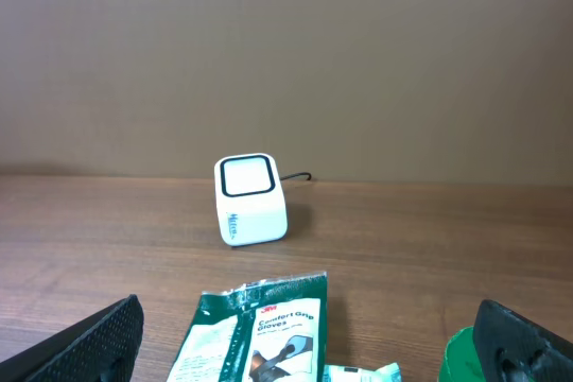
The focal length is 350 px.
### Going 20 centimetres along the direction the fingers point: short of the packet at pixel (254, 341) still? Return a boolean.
false

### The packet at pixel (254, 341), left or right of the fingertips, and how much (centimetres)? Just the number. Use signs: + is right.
-4.6

